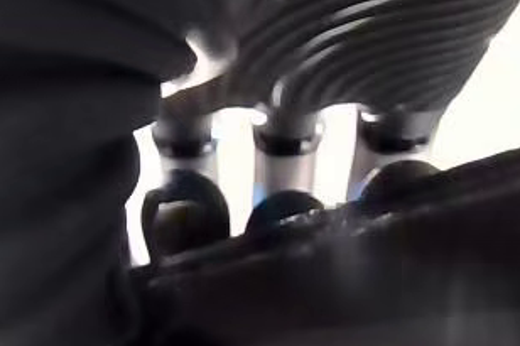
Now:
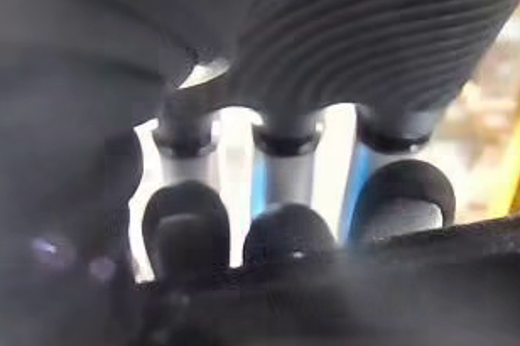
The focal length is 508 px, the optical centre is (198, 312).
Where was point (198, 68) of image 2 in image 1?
on the gripper
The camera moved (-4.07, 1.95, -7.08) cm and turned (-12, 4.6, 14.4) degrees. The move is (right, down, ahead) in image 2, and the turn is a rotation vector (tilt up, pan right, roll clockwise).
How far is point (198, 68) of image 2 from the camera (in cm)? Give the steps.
In image 1: it moves with the camera, so can't triangulate
Estimated depth ≈ 6.2 cm
